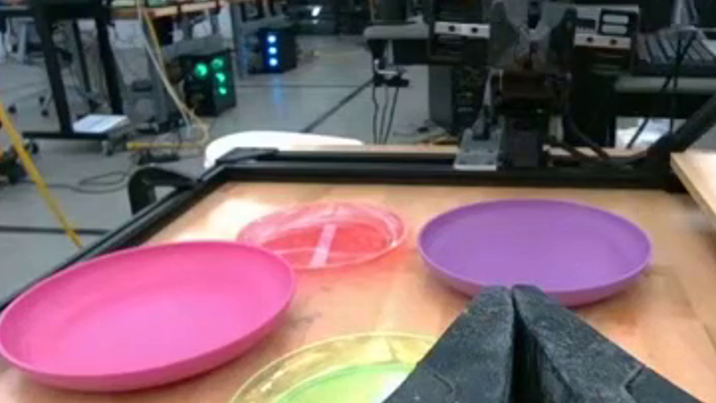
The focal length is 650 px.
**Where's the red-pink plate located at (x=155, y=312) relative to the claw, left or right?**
Left.

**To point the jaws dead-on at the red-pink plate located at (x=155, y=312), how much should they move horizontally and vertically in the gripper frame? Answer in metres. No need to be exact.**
Left 0.23 metres, then down 0.18 metres.

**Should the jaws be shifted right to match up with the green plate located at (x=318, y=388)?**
Nope.

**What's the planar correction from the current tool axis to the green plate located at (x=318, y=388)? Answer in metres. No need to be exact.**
Left 0.09 metres, then down 0.18 metres.

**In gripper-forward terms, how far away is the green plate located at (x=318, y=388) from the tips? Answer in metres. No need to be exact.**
0.24 metres.

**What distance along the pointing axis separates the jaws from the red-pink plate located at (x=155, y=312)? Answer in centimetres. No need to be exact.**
33 centimetres.

